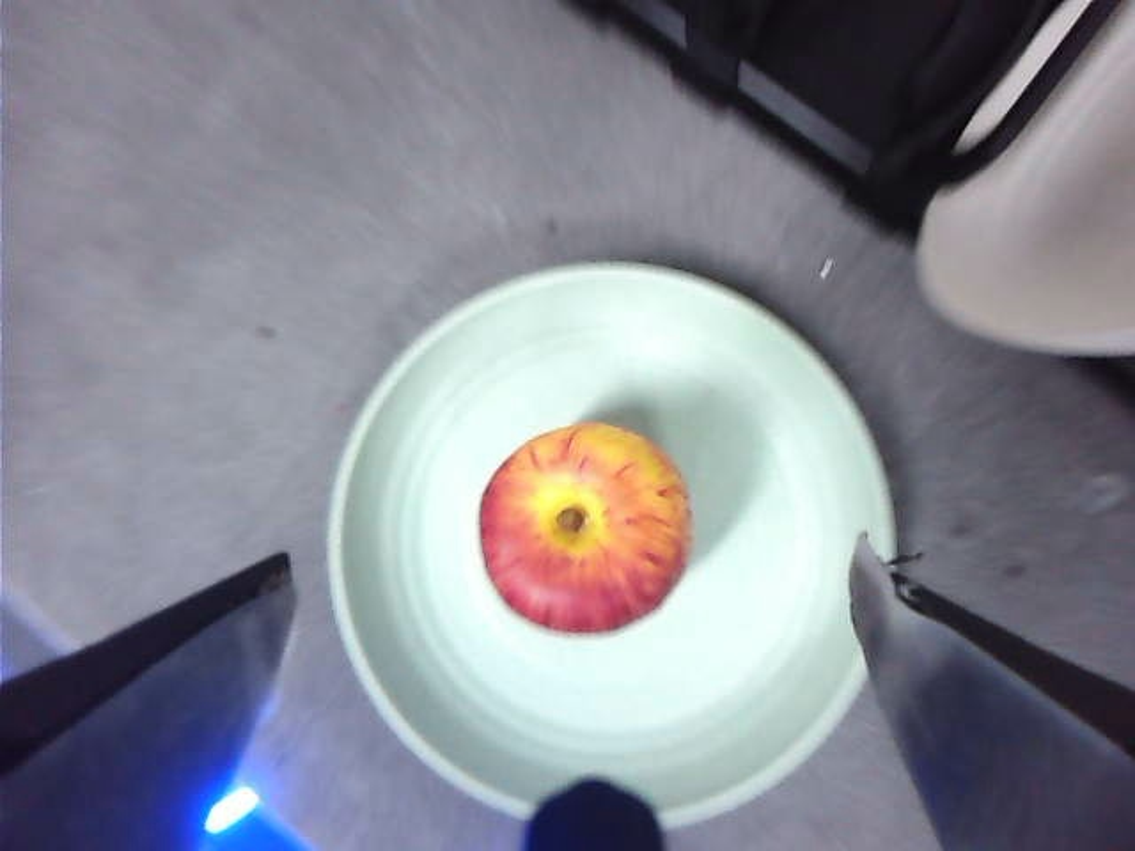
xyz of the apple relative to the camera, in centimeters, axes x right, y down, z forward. (0.1, 2.6, 24.2)
